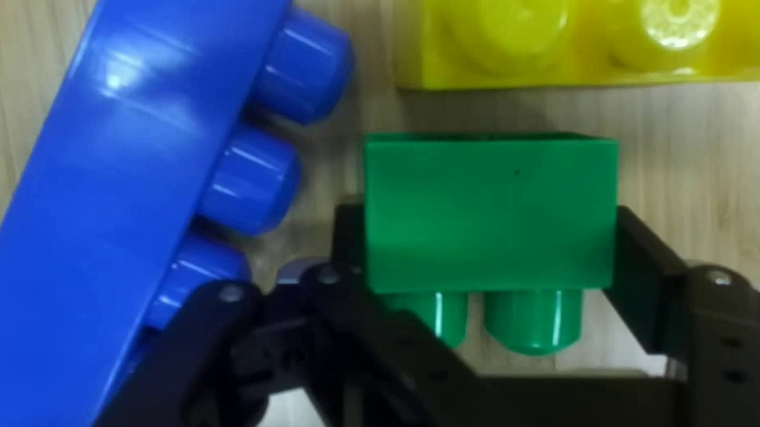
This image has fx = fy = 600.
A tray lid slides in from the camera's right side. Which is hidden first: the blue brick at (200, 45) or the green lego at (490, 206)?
The green lego.
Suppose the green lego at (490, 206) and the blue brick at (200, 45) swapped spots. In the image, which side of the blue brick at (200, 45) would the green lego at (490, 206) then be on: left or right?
Left.
